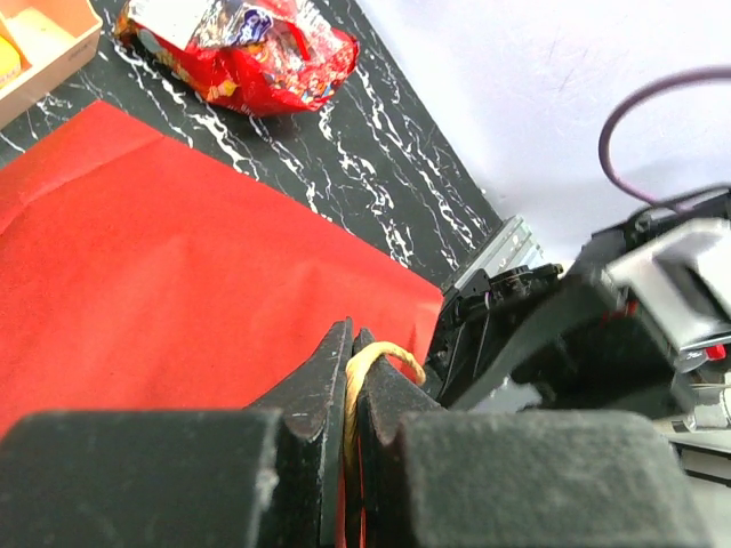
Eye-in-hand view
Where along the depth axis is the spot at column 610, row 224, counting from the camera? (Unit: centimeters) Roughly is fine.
Roughly 73 centimeters.
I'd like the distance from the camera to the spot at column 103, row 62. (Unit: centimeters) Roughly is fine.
It's roughly 43 centimeters from the lens.
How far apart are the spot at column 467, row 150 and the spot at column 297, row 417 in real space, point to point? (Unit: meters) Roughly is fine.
My estimate is 0.77 meters.
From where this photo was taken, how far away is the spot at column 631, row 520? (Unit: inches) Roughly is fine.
That's 1 inch.
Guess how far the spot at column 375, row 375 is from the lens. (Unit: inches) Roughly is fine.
Looks like 4 inches.
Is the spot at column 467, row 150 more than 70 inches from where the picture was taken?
No
